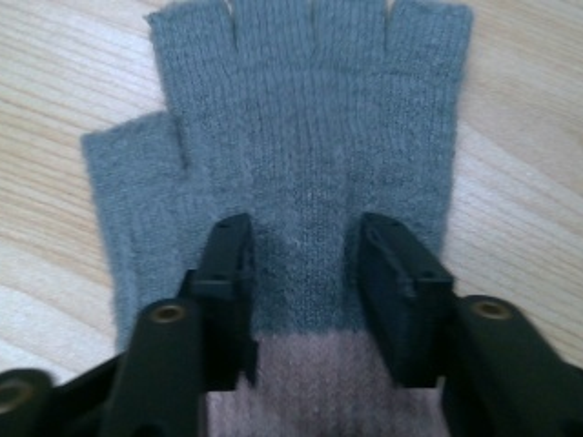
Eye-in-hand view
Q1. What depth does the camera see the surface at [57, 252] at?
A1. 11.3 cm

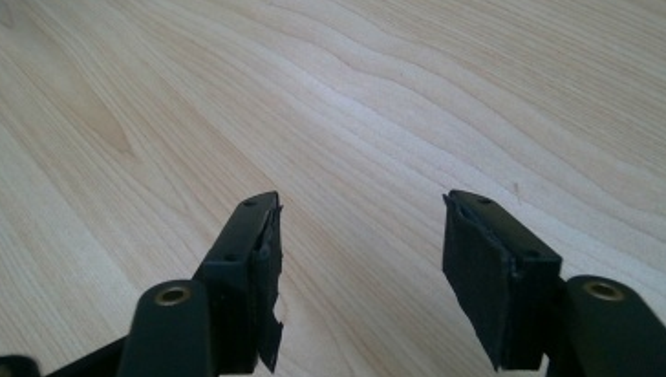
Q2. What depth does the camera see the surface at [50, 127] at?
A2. 21.6 cm

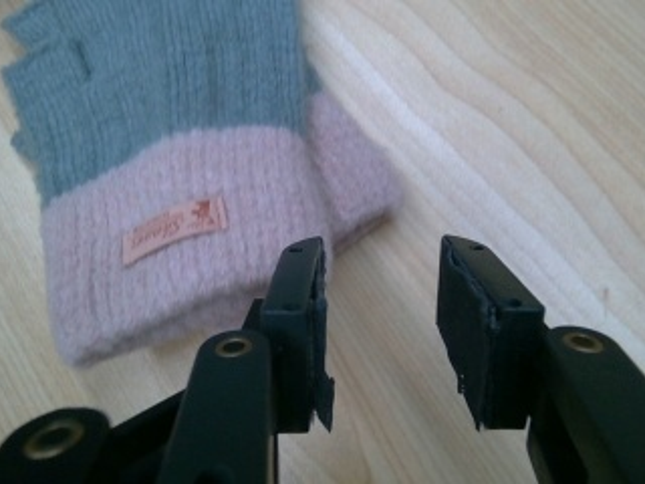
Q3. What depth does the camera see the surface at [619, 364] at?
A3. 6.0 cm

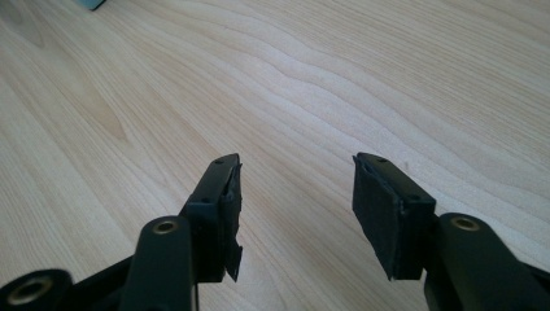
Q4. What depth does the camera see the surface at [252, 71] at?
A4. 19.8 cm

